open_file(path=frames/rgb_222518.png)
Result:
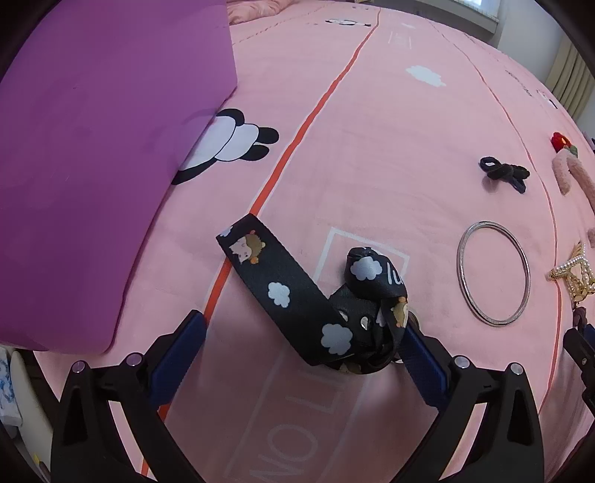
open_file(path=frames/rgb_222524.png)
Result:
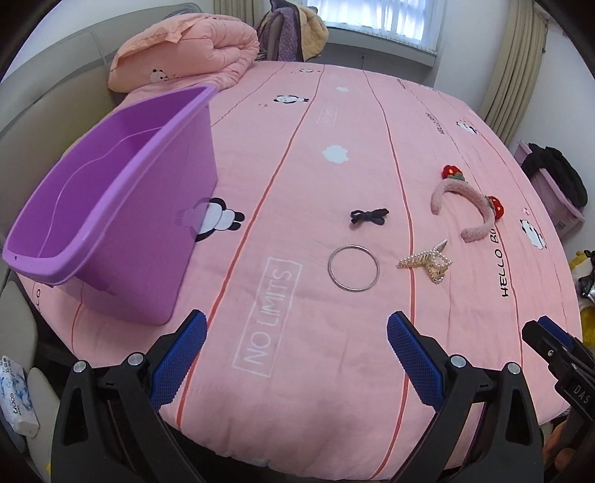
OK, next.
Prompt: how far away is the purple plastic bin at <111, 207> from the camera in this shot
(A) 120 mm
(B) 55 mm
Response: (A)

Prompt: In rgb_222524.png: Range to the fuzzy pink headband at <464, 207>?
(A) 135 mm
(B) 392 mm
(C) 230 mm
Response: (B)

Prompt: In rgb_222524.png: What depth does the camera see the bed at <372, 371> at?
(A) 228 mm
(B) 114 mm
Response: (A)

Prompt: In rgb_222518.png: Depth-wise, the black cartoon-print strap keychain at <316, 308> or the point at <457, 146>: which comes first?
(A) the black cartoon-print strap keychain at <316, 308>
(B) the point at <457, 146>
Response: (A)

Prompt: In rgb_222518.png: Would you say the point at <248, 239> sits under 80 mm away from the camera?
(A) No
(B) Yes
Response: (A)

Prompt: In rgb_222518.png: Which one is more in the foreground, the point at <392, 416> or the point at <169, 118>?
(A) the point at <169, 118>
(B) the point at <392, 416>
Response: (B)

